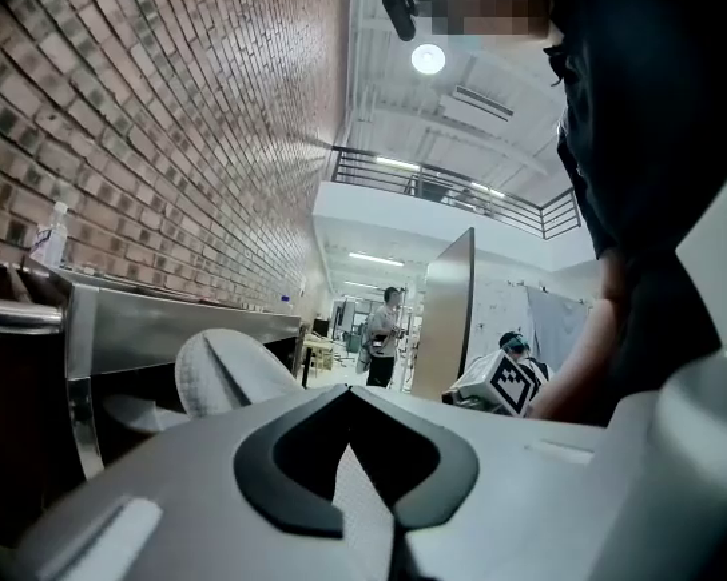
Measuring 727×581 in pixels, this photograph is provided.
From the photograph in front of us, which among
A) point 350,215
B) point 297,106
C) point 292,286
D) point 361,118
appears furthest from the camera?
point 361,118

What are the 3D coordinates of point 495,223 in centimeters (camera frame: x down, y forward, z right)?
(-112.9, 306.2, 225.5)

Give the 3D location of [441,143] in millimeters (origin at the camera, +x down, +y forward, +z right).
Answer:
(-3536, 4122, 1941)

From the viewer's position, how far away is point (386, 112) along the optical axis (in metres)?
3.715

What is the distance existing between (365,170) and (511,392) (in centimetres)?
376.5

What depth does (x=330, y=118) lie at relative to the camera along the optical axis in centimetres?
248.9

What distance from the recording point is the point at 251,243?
1.230m

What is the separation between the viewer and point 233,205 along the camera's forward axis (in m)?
0.912

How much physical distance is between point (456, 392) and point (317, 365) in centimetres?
382.5

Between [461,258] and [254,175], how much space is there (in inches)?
58.16

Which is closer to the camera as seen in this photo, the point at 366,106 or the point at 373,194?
the point at 373,194

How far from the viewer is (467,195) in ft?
10.724

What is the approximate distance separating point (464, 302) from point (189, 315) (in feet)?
4.375

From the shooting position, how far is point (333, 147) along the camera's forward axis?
3093mm

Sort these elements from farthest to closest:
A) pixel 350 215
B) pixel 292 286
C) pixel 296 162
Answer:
pixel 350 215 > pixel 292 286 > pixel 296 162

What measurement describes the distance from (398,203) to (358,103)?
2954 mm

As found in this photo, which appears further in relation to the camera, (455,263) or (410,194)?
(410,194)

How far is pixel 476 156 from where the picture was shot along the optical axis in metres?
4.209

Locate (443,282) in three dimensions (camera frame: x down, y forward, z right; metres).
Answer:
(-0.068, 1.659, 0.673)

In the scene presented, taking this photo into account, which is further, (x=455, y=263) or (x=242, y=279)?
(x=455, y=263)

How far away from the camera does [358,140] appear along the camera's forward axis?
13.622ft

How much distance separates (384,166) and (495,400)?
12.756ft

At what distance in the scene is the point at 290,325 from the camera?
66.7 cm
